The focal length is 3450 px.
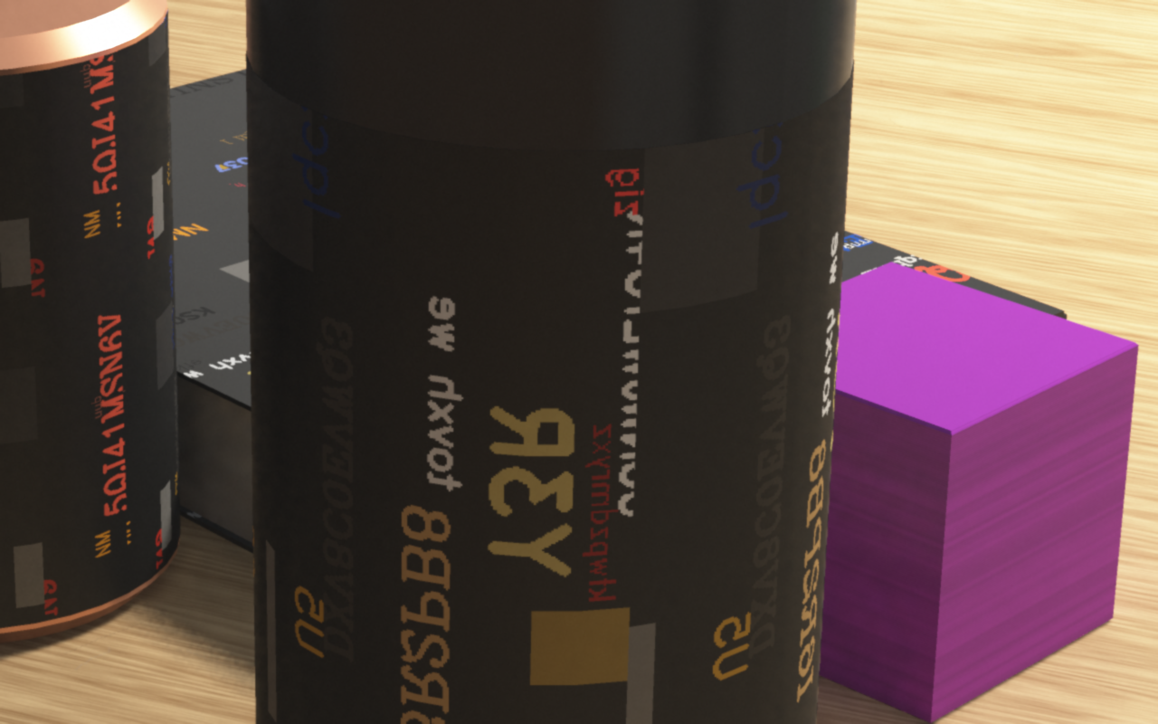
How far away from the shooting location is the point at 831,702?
1.937 ft

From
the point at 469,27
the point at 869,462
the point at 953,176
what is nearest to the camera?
the point at 469,27

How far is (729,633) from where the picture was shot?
0.43 meters

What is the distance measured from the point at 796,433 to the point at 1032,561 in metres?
0.17

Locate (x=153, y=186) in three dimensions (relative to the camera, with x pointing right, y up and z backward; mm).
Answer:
(-73, 30, -592)

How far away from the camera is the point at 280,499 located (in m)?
0.44

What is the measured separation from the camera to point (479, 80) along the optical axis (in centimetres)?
39.6

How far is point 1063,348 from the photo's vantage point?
0.60 meters

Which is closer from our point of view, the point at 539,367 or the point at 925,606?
the point at 539,367

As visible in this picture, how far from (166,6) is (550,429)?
0.20m

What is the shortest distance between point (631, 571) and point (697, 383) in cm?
2.5

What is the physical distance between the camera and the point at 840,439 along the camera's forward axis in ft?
1.90

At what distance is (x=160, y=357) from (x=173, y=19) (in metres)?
0.34

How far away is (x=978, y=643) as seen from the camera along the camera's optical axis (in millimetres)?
588

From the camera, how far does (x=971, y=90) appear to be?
89.6 centimetres

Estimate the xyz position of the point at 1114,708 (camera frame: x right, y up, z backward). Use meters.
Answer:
(0.092, -0.059, -0.591)

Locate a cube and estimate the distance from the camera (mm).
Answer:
(967, 489), 571 mm

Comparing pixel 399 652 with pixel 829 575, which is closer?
pixel 399 652
